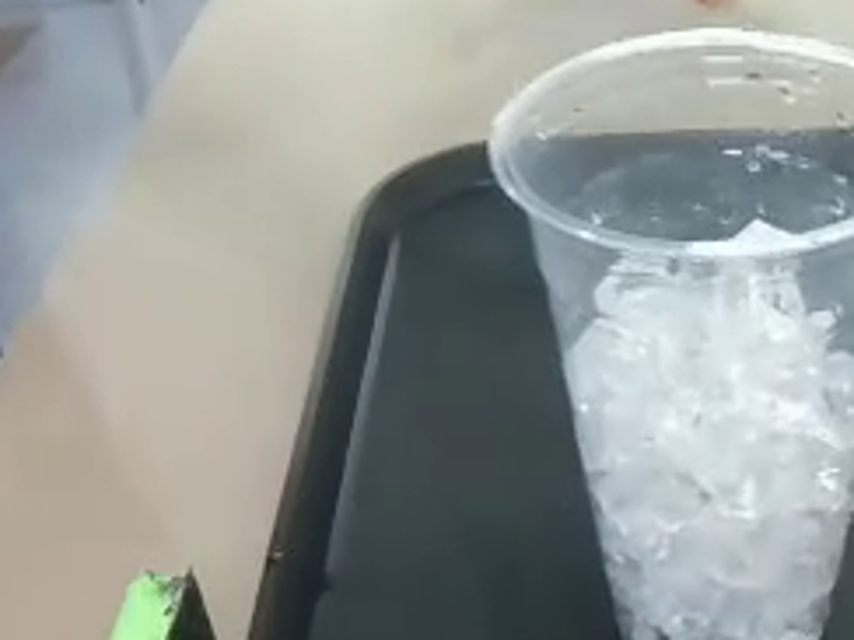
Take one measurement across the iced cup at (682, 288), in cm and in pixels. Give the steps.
True size ≈ 13.6 cm
Edges: (608, 582), (747, 33)
Size in the image = √((747 − 608)² + (582 − 33)²) = 566 px
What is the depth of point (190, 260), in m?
0.49
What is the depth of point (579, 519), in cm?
36.8
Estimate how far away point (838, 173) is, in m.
0.28
